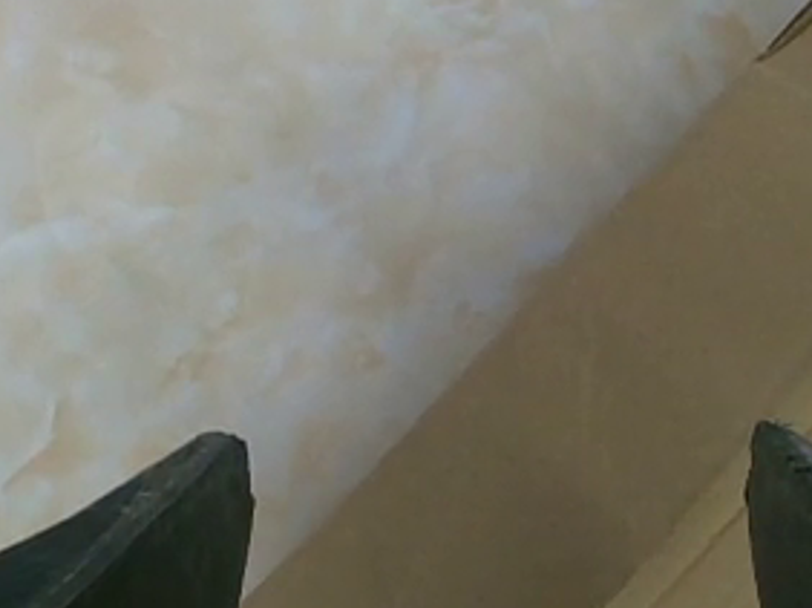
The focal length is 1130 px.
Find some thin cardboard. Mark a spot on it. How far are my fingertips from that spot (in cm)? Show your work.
Where the fingertips would meet: at (494, 458), depth ≈ 14.9 cm
Thin cardboard: at (724, 298), depth ≈ 20.2 cm
Ahead = object depth - fingertip depth = 20.2 - 14.9 = 5.3 cm
Right of the fingertips ≈ 4.2 cm
Down from the fingertips ≈ -2.2 cm
Straight-line distance = √(ahead² + right² + down²) = √(5.3² + 4.2² + (-2.2)²) = 7.1 cm
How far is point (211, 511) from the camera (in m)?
0.13
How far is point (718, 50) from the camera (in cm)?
31.6
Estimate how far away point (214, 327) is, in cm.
30.0
